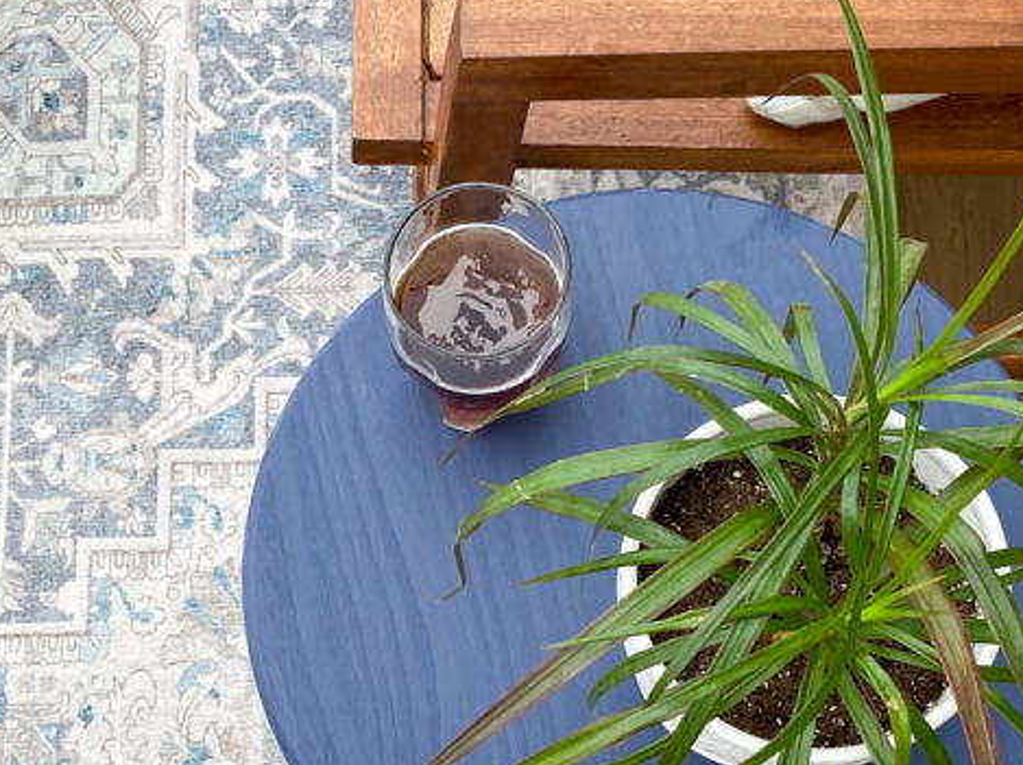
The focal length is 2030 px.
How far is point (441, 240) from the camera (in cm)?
102.6
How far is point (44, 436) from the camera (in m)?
1.496
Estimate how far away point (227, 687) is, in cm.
145.7
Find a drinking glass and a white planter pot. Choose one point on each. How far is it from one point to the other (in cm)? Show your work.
Drinking glass: at (476, 297), depth ~ 102.5 cm
White planter pot: at (744, 742), depth ~ 94.3 cm
Difference across the image ~ 25.2 cm
Depth difference = 102.5 - 94.3 = 8.2 cm
Straight-line distance = sqrt(difference across the image**2 + depth difference**2) = sqrt(25.2**2 + 8.2**2) = 26.5 cm
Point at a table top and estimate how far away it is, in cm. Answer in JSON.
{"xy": [472, 646], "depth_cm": 104.6}
